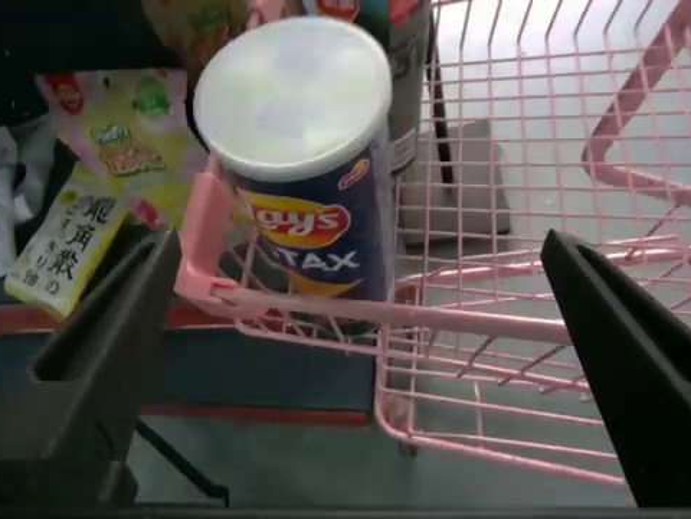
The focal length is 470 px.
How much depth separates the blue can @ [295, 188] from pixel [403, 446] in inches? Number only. 26.5
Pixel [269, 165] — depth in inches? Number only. 5.9
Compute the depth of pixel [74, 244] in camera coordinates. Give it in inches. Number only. 21.5
